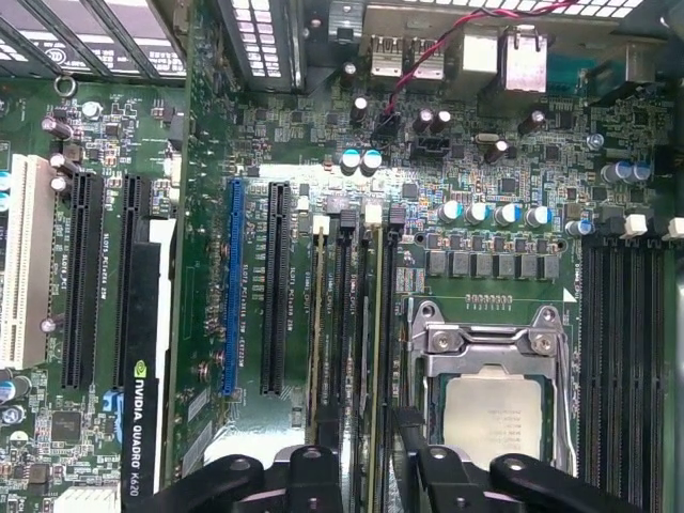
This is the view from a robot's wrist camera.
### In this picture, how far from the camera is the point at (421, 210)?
0.192 m

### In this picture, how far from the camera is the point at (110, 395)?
0.167 m

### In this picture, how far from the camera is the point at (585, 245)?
0.195 m

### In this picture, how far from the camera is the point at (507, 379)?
0.185 m

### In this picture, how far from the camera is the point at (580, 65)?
0.188 m

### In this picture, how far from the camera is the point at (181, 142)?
0.126 m

